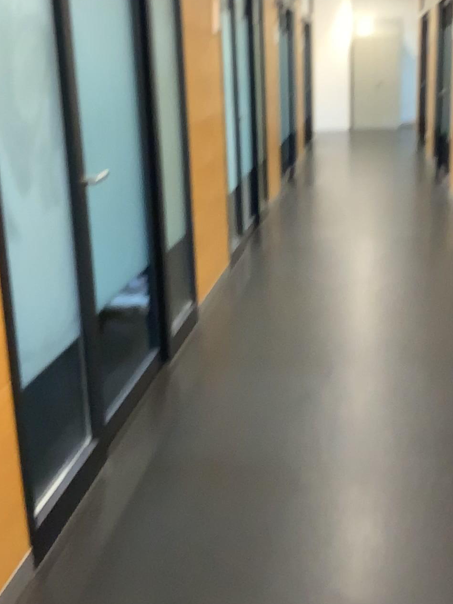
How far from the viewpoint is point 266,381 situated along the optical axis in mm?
3425

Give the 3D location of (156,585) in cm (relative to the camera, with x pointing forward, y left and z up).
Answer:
(216, 19, -77)

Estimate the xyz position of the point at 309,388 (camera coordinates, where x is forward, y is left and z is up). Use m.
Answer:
(3.33, -0.36, -0.37)

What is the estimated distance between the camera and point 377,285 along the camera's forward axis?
473 cm

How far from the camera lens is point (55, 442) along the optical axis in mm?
2867

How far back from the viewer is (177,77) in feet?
12.9

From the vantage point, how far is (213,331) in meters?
4.09

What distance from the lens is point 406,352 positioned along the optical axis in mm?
3661

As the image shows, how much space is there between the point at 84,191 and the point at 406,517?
147 centimetres

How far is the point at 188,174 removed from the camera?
4.09 m

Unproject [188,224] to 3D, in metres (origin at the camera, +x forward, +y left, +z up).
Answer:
(4.14, 0.21, 0.42)

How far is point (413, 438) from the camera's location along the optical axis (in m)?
2.87

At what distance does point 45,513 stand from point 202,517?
1.56ft

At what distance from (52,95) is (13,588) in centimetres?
144

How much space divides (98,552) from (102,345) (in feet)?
5.62

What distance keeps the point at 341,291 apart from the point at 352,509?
232cm

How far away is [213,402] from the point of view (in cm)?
323
